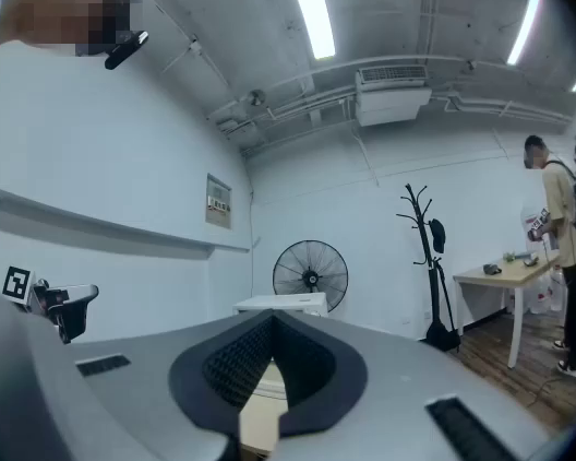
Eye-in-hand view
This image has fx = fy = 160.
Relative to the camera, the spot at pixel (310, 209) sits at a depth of 2.15 meters.
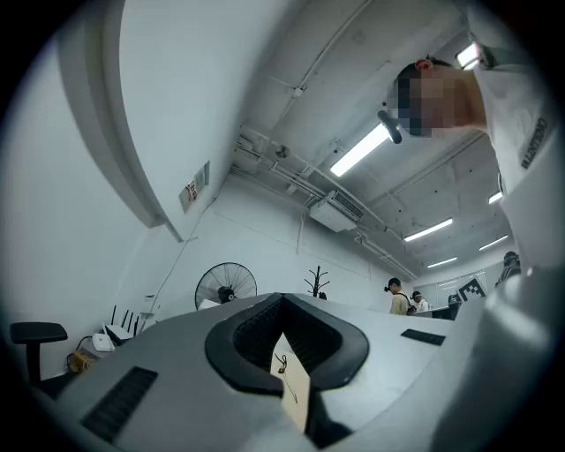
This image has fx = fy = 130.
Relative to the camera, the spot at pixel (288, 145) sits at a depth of 1.96 meters.
